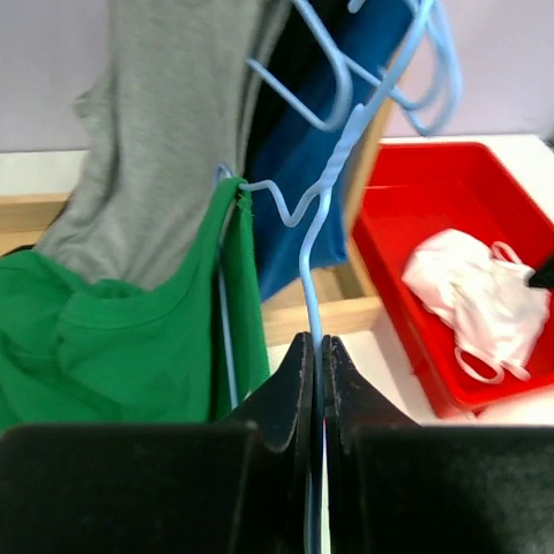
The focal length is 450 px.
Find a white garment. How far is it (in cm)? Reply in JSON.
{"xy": [466, 282], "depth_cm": 57.6}
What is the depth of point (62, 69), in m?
0.606
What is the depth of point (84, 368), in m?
0.348
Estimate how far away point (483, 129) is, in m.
0.950
